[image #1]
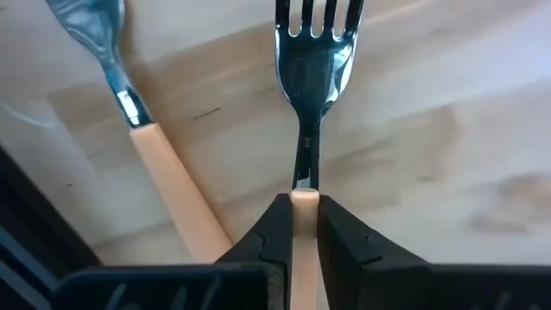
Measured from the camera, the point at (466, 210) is 13.1 centimeters away.
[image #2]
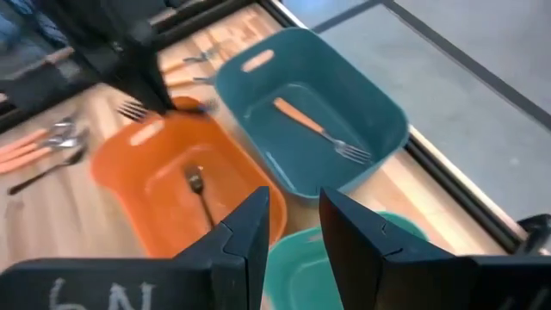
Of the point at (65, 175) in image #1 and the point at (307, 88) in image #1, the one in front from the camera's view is the point at (307, 88) in image #1.
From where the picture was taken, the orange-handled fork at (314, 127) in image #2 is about 50.0 centimeters away.
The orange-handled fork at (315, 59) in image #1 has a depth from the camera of 8.4 centimeters.
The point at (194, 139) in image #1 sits 11.1 centimeters from the camera.
